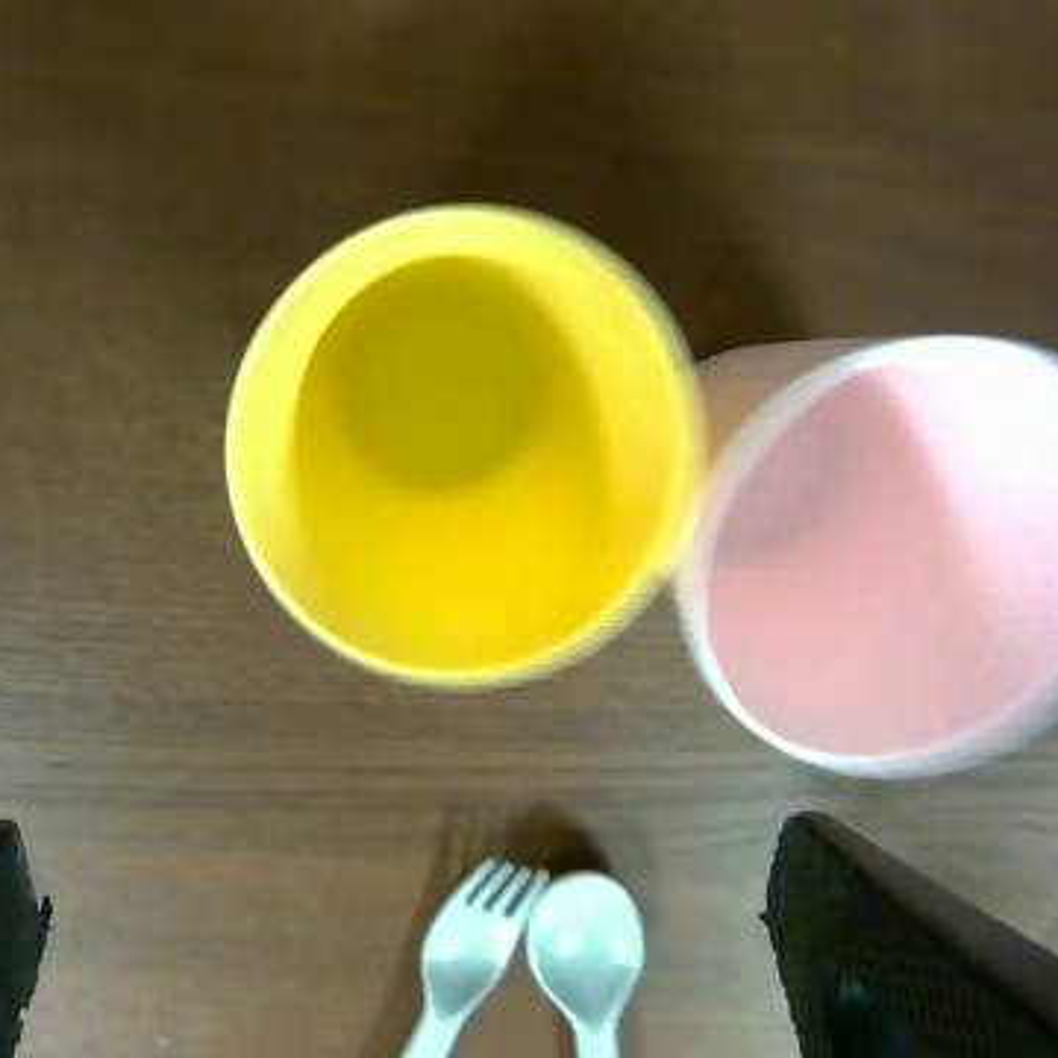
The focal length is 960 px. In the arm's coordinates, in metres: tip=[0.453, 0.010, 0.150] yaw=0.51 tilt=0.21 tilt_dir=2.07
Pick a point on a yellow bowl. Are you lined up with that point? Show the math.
Yellow bowl: pixel (465, 427)
Going straight down, the gripper lands at: (411, 598)
Gap right in the picture ~ 0.013 m
Gap up in the picture ~ 0.024 m
Picture right, in the arm's axes = (cos(yaw), sin(yaw)) = (cos(0.51), sin(0.51)) = (0.873, 0.488)
Picture up, in the arm's axes = (-sin(yaw), cos(yaw)) = (-0.488, 0.873)
Move = gap right * picture right + gap up * picture up = 0.013 * (0.873, 0.488) + 0.024 * (-0.488, 0.873) = (0.000, 0.027) m
Goal = tip + move = (0.453, 0.010) + (0.000, 0.027) = (0.453, 0.037) m
Length of the move = sqrt(0.000**2 + 0.027**2) = 0.027 m
Lined up (within 0.02 m)? 0.027 >= 0.02, so no
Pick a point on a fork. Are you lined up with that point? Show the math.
Fork: pixel (474, 936)
Going straight down, the gripper lands at: (411, 598)
Gap right in the picture ~ 0.020 m
Gap up in the picture ~ -0.124 m
Picture right, in the arm's axes = (cos(yaw), sin(yaw)) = (cos(0.51), sin(0.51)) = (0.873, 0.488)
Picture up, in the arm's axes = (-sin(yaw), cos(yaw)) = (-0.488, 0.873)
Move = gap right * picture right + gap up * picture up = 0.020 * (0.873, 0.488) + (-0.124) * (-0.488, 0.873) = (0.078, -0.098) m
Goal = tip + move = (0.453, 0.010) + (0.078, -0.098) = (0.531, -0.088) m
Length of the move = sqrt(0.078**2 + (-0.098)**2) = 0.125 m
Lined up (within 0.02 m)? 0.125 >= 0.02, so no
